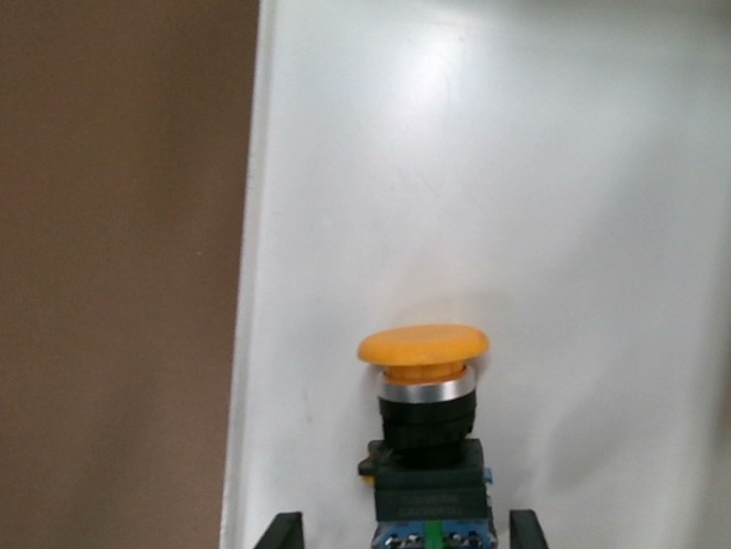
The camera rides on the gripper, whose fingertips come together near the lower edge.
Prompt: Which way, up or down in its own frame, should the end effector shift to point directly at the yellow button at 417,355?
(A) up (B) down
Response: A

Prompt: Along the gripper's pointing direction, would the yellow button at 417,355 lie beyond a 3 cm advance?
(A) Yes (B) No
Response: B

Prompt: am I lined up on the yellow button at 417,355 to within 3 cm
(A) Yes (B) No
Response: B

